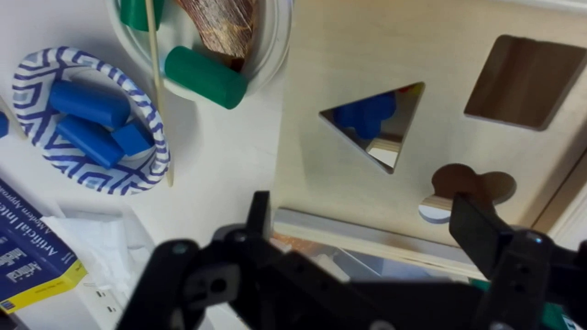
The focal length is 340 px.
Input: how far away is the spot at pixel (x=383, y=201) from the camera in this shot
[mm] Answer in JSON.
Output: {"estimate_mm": 182}
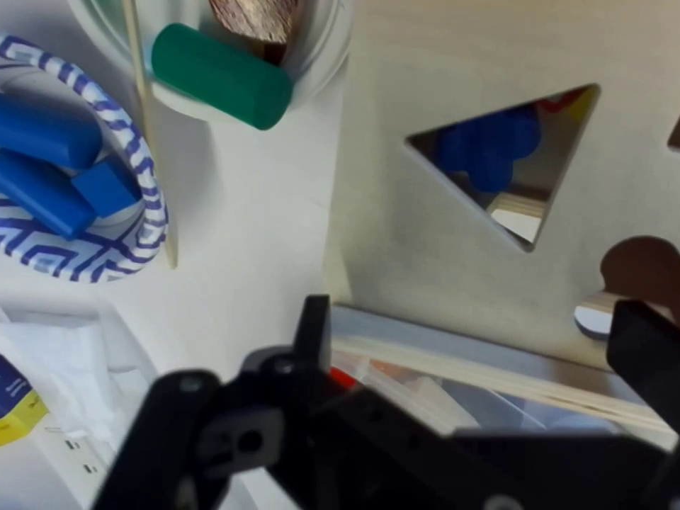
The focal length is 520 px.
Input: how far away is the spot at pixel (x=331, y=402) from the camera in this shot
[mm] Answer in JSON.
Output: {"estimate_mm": 97}
